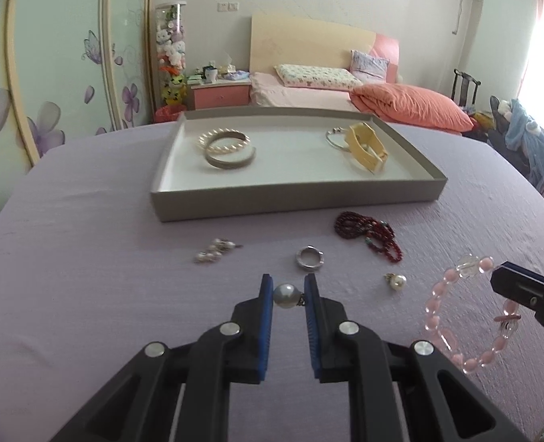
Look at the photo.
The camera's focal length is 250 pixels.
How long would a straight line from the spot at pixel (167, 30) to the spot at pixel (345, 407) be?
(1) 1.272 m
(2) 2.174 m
2
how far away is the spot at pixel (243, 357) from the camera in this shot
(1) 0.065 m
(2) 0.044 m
1
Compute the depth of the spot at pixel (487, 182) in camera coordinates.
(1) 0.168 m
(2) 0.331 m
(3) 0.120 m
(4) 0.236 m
2
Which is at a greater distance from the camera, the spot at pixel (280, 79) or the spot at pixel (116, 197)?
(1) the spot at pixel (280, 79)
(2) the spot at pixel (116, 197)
1
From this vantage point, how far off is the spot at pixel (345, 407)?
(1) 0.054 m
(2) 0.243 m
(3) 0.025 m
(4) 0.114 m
4
